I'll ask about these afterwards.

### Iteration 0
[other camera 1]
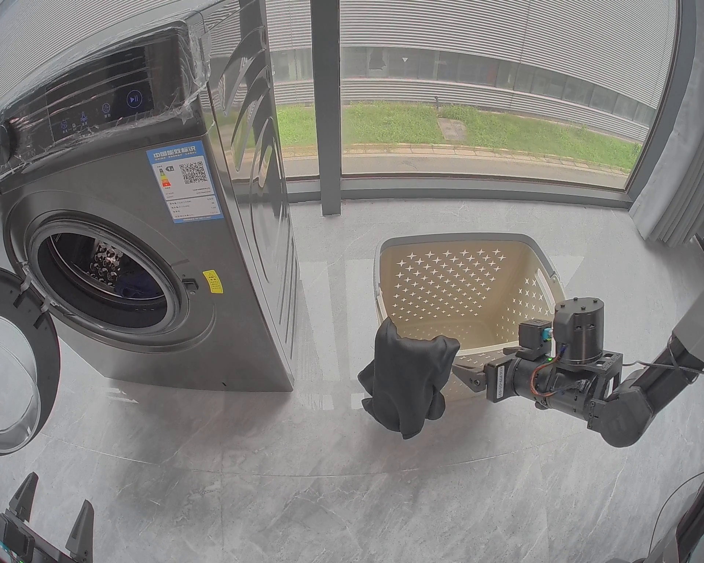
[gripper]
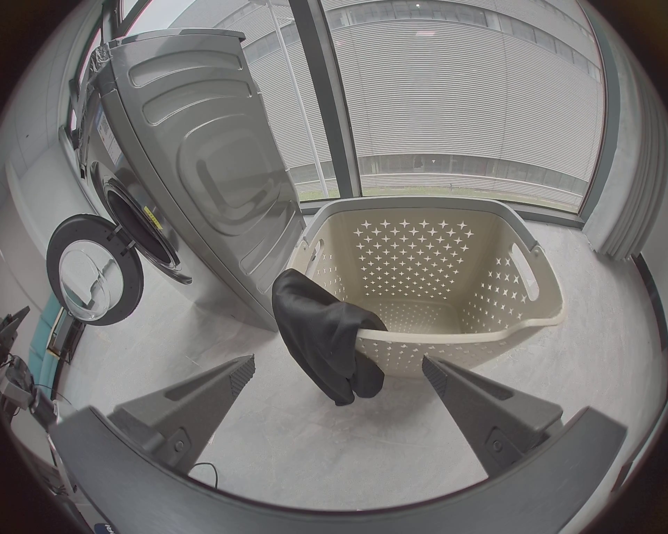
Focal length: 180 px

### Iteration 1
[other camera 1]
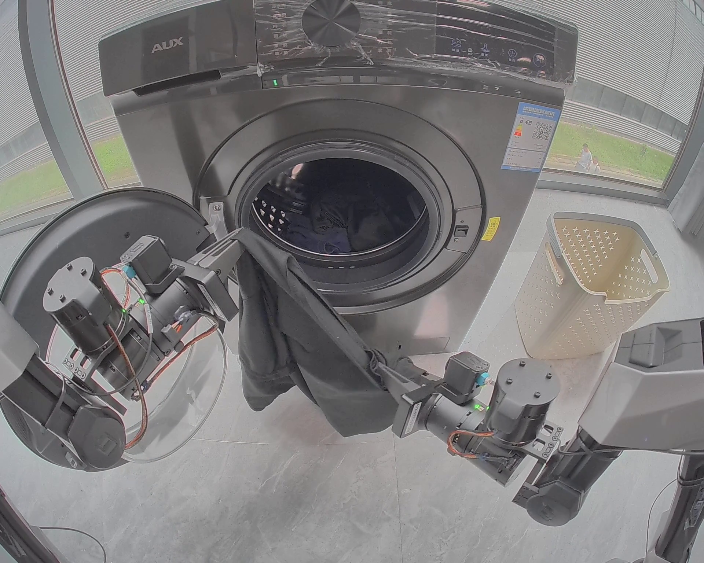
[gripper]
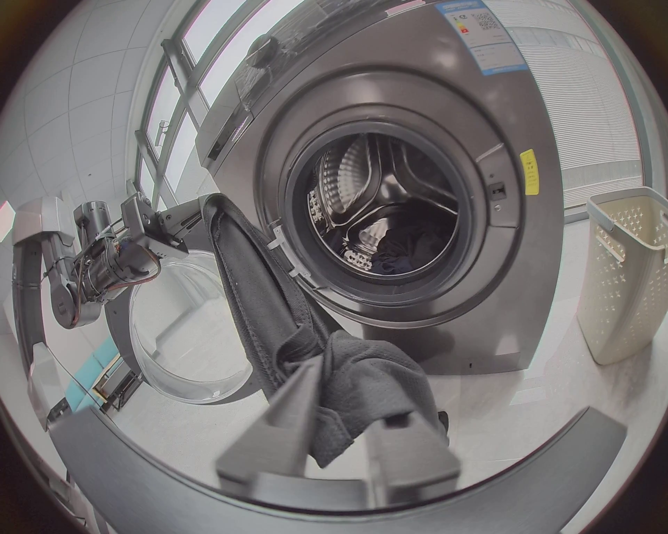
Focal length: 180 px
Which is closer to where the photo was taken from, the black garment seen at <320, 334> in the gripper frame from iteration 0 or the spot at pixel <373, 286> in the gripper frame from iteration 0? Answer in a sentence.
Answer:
Weighing the black garment seen at <320, 334> in the gripper frame from iteration 0 against the spot at pixel <373, 286> in the gripper frame from iteration 0 for camera distance, the nearer is the black garment seen at <320, 334> in the gripper frame from iteration 0.
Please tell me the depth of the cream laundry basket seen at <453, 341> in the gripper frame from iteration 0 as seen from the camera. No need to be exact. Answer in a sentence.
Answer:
The cream laundry basket seen at <453, 341> in the gripper frame from iteration 0 is at a depth of 7 inches.
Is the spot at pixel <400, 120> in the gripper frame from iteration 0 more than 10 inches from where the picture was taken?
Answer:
Yes.
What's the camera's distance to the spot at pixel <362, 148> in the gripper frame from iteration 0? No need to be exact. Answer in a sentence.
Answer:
The distance from the camera to the spot at pixel <362, 148> in the gripper frame from iteration 0 comes out to 30 inches.
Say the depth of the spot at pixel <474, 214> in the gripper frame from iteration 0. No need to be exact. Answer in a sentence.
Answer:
The distance from the camera to the spot at pixel <474, 214> in the gripper frame from iteration 0 comes out to 11 inches.
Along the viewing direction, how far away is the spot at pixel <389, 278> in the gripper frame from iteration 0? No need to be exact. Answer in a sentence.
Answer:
The spot at pixel <389, 278> in the gripper frame from iteration 0 lies at roughly 19 inches from the camera.
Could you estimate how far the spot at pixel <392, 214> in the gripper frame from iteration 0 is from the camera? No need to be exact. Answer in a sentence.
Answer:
From the lens, the spot at pixel <392, 214> in the gripper frame from iteration 0 is about 13 inches away.
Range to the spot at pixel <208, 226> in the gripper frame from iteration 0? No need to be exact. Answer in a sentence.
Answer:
Relative to the camera, the spot at pixel <208, 226> in the gripper frame from iteration 0 sits at a depth of 12 inches.
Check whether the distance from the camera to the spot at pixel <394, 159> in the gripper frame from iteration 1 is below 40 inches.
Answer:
Yes.
